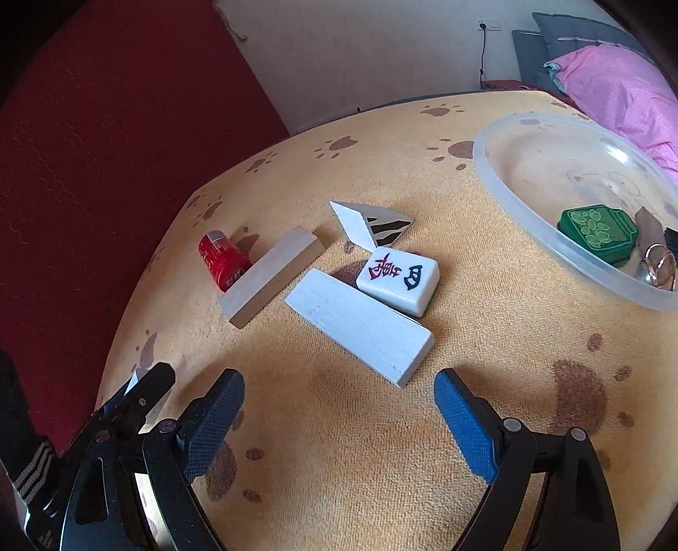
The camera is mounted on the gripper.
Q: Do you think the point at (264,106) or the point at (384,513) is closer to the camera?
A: point at (384,513)
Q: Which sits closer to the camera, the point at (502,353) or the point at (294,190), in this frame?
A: point at (502,353)
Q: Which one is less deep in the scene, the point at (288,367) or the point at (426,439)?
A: point at (426,439)
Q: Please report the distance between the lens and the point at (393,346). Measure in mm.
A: 119
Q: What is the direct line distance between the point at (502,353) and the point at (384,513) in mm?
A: 95
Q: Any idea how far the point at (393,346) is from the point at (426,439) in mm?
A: 48
